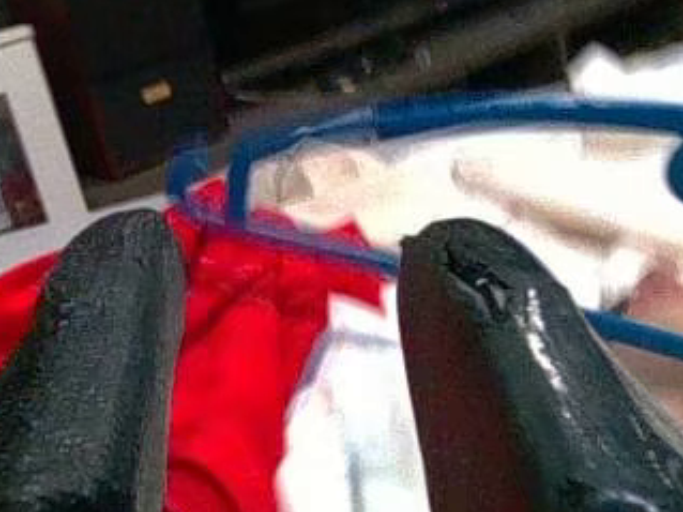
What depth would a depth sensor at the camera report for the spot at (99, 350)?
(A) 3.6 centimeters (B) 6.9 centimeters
B

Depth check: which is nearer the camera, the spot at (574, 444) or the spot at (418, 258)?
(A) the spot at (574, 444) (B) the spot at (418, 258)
A

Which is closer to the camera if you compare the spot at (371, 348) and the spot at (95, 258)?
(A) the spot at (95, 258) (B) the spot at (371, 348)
A

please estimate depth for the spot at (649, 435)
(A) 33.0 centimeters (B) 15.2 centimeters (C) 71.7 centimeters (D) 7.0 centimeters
D

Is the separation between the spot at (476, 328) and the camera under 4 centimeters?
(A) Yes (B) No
B

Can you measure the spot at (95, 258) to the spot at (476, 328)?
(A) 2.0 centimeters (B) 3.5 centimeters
B

